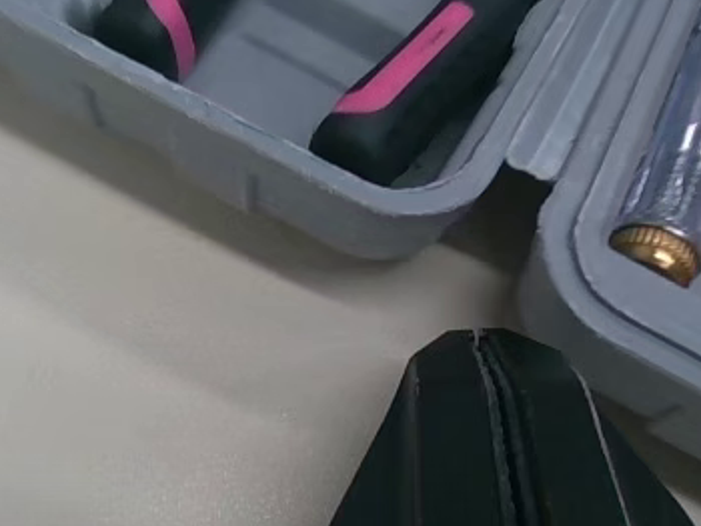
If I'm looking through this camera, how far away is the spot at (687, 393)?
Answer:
3.6 in
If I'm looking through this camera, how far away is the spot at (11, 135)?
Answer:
4.4 in
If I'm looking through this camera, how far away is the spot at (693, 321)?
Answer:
3.7 in
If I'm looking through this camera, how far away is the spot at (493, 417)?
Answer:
2.8 in
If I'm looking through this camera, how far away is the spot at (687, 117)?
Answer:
4.5 in
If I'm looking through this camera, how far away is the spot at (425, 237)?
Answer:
4.0 in
